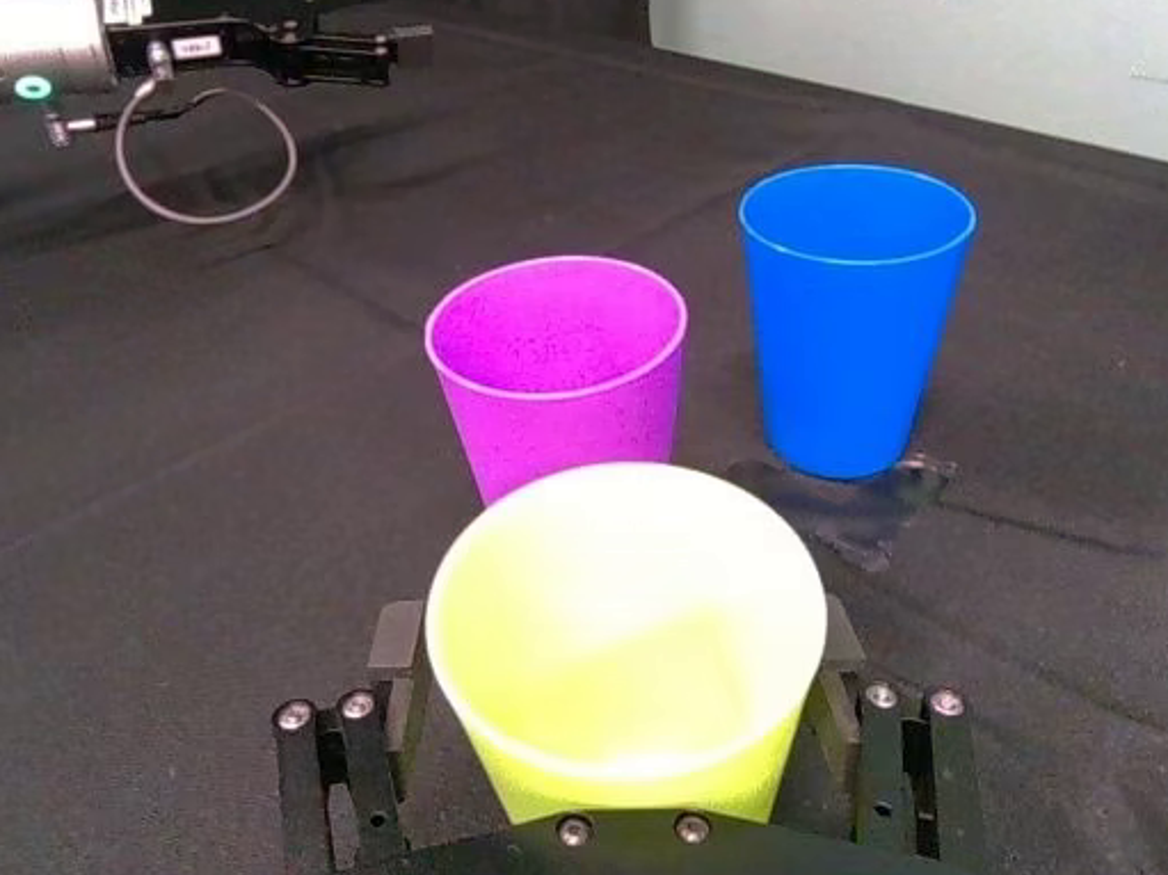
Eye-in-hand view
How long would the blue cup at column 856, row 316 be if I held it up to a ruler? I need it in centimeters.
Answer: I'd guess 9.7 centimetres.
width of the blue cup at column 856, row 316? I need it in centimeters.
Answer: About 5.2 centimetres, judging by the image.
distance camera the purple cup at column 558, row 371
I need it in centimeters.
Answer: Roughly 26.1 centimetres from the viewpoint.
Say the depth of the blue cup at column 856, row 316. I need it in centimeters.
Answer: It's roughly 23.8 centimetres from the lens.
